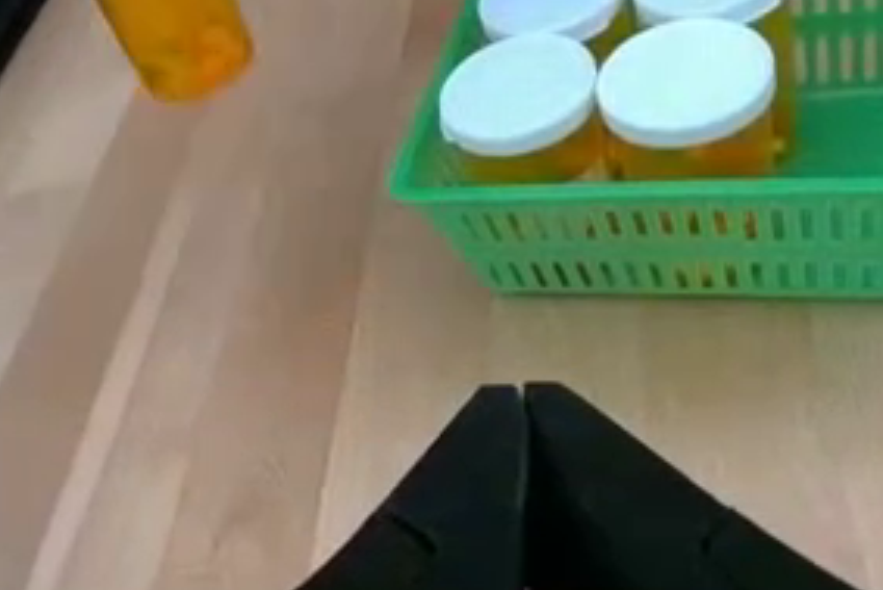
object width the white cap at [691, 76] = 4.5 cm.
